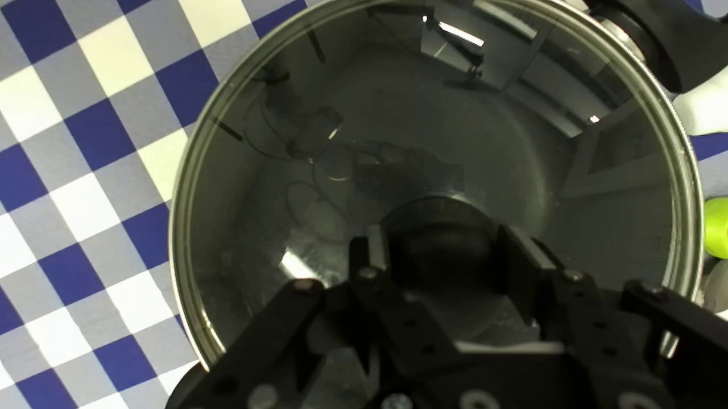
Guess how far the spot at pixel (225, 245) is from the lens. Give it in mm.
about 229 mm
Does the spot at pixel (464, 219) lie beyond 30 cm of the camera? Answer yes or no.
no
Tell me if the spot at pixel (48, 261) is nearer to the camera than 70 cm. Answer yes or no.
yes
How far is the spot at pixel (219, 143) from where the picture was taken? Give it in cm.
about 22 cm
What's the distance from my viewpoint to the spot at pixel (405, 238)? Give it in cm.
about 16 cm
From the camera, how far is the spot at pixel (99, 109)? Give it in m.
about 0.31 m
